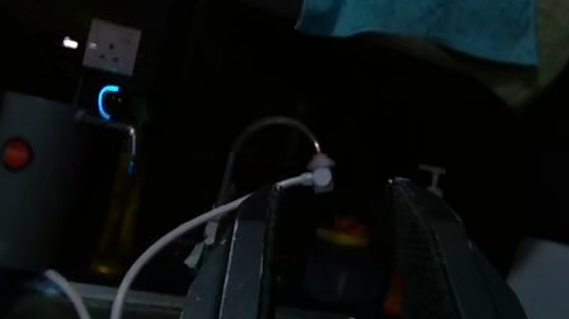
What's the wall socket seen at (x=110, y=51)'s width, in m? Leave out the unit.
0.077
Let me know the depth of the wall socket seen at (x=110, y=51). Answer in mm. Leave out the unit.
756
